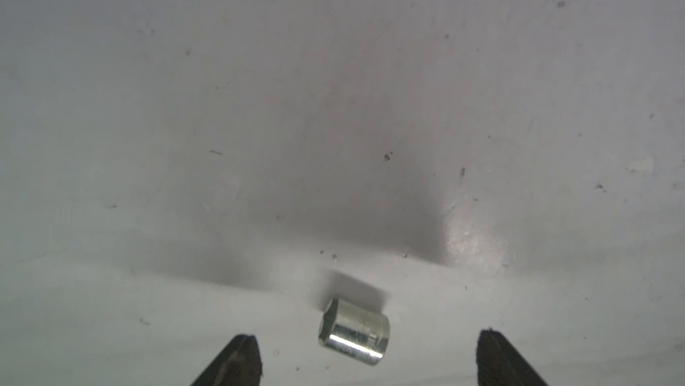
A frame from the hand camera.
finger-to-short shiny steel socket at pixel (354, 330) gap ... 0.6 in
